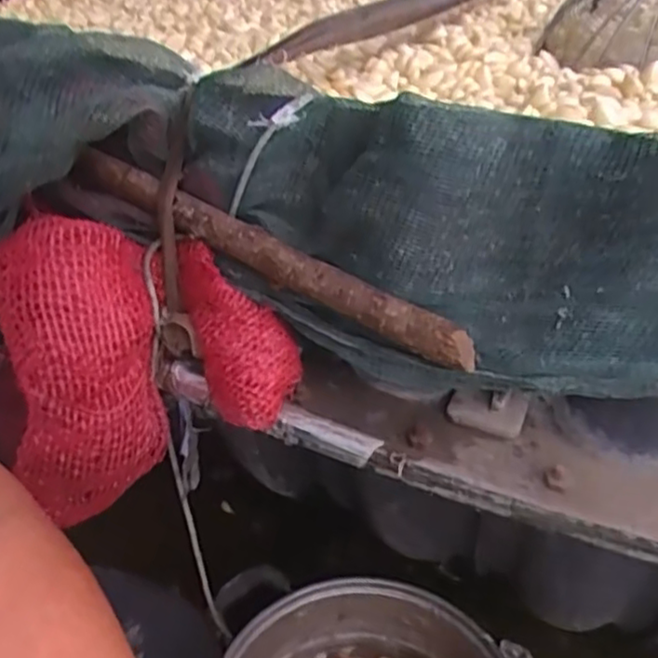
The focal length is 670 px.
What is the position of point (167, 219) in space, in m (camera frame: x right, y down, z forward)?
(-0.103, -0.070, 0.429)

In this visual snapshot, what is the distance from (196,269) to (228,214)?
4.0 centimetres

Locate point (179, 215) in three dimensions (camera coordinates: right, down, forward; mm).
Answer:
(-95, -72, 426)

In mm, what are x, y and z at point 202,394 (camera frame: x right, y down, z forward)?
(-84, 43, 445)

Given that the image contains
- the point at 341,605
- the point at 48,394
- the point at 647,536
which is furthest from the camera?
the point at 341,605

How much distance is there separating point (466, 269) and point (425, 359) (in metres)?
0.056

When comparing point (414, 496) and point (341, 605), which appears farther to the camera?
point (341, 605)

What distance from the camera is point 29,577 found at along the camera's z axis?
276 mm

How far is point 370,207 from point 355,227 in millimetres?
18

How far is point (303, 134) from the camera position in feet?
1.356

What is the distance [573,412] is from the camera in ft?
1.281

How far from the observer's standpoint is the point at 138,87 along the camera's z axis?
16.82 inches

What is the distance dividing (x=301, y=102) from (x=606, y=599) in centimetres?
39.6

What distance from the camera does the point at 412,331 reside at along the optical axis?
0.372m

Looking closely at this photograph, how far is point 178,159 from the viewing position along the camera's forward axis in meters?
0.428

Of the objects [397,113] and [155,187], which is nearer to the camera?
[397,113]

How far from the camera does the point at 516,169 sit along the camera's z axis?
1.183 feet

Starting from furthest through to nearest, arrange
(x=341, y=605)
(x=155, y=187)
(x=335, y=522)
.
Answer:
1. (x=335, y=522)
2. (x=341, y=605)
3. (x=155, y=187)

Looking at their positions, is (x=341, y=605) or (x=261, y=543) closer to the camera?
(x=341, y=605)

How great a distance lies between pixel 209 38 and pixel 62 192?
1.787 feet

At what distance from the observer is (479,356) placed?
1.213 feet

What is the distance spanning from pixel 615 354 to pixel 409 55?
49.4 centimetres

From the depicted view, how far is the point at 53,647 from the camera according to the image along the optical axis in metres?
0.257
